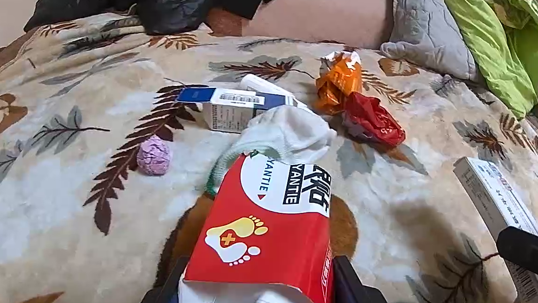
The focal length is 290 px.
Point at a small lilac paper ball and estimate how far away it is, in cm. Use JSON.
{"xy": [154, 155], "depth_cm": 20.2}
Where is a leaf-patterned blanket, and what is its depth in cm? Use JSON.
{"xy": [31, 204], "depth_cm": 16.5}
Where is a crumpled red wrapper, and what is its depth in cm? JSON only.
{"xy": [372, 119], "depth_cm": 27.0}
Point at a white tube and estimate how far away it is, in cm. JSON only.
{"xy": [265, 84], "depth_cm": 29.6}
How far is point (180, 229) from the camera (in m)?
0.177
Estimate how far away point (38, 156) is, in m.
0.196
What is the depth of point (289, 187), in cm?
11.8
